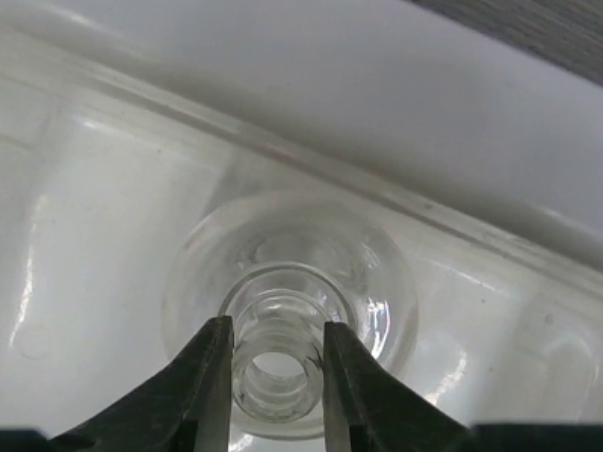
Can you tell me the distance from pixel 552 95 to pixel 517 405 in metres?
0.120

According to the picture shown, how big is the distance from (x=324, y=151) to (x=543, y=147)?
82 millimetres

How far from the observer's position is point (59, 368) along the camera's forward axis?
0.232 metres

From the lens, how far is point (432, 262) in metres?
0.228

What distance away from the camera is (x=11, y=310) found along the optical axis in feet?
0.754

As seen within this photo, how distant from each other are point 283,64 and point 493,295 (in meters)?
0.118

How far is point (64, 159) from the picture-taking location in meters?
0.224

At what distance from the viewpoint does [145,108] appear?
22.2 cm

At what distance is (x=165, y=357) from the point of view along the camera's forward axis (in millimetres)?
232

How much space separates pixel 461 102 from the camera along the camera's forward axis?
22.3 centimetres

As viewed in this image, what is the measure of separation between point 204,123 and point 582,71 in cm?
14.0

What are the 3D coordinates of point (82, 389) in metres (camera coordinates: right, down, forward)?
(-0.088, 0.066, 0.233)

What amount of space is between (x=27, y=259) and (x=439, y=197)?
0.525 feet

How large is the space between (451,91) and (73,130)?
0.141 metres

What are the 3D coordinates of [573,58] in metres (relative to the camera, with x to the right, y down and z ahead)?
(0.099, -0.061, 0.222)

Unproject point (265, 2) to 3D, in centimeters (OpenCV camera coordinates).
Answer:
(-1.3, -8.1, 22.0)

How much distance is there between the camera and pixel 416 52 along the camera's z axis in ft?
0.726

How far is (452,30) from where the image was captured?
221 mm
